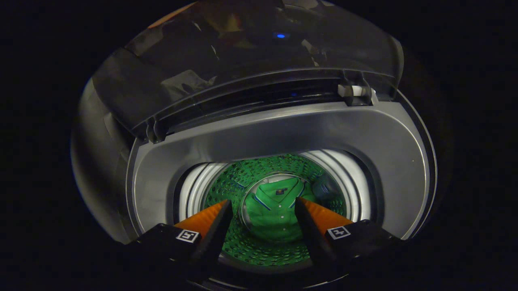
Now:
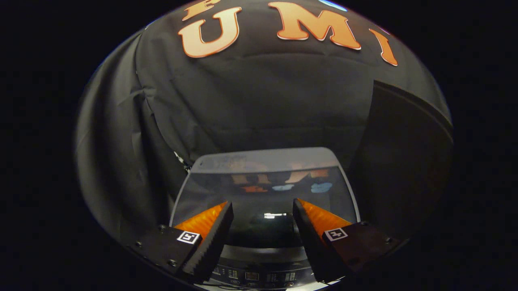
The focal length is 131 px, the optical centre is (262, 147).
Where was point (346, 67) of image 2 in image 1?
out of view
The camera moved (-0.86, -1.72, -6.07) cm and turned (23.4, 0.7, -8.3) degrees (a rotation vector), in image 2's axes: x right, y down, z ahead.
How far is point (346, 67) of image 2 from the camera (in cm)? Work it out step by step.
Match in image 1: out of view, so can't triangulate
Estimated depth ≈ 34.9 cm
